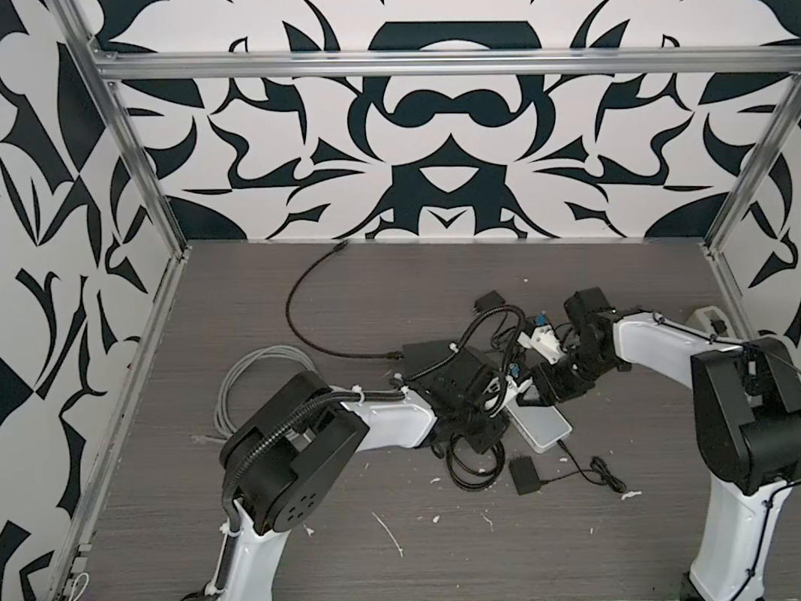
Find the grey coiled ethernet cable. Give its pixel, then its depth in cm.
(235, 369), 101.6 cm
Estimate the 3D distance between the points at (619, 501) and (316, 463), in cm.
57.0
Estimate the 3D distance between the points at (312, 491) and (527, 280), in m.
0.757
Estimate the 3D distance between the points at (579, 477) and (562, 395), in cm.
13.4
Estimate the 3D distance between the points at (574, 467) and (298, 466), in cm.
53.6
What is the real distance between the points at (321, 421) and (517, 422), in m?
0.466
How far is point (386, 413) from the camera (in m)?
0.615
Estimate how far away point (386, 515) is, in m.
0.870
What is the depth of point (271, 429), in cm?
54.0
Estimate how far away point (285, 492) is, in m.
0.506
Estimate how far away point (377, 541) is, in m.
0.853
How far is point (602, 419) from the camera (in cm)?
99.2
